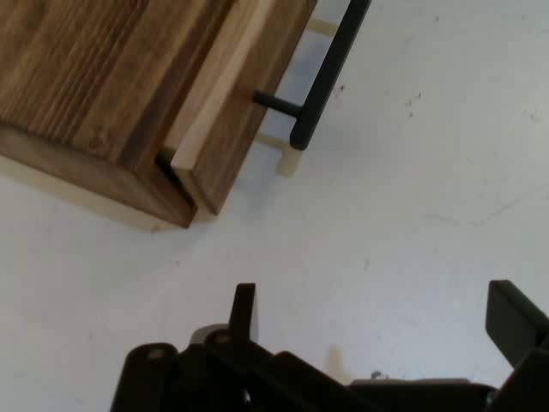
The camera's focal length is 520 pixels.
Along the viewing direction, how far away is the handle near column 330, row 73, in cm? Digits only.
41.7
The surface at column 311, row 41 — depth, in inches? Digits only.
20.2
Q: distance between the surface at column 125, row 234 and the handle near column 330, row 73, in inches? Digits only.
9.0
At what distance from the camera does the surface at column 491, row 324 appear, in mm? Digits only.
169
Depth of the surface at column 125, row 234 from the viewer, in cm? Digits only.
46.6
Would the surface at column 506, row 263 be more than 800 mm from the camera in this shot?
no
